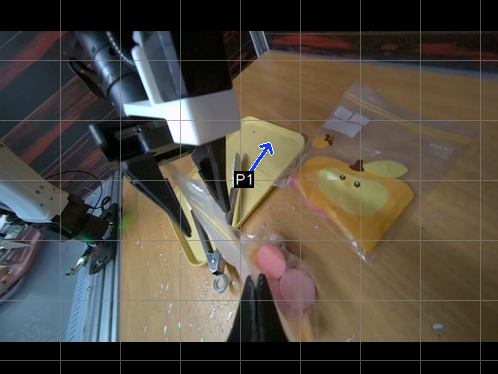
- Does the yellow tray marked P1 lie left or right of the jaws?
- Right.
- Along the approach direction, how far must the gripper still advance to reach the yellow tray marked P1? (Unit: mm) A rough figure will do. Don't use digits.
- Three hundred nineteen millimetres.
